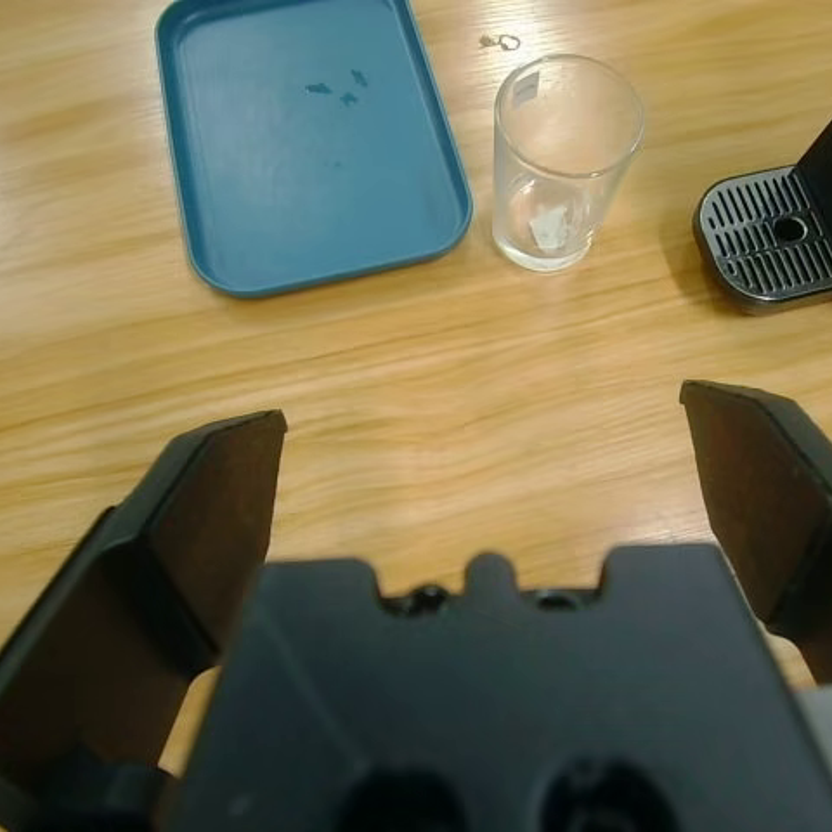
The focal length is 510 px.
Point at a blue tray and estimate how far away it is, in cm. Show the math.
Position in the image: (316, 160)
Edge pixels: (172, 155), (442, 113)
Span in the image = sqrt((442 - 172)^2 + (155 - 113)^2) = 273 px
Physical span: about 17.1 cm
Depth = focal length * physical span / span in the image = 510 * 17.1 / 273 = 31.9 cm
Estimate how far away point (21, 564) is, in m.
0.267
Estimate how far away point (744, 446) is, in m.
0.094
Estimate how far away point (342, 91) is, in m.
0.339
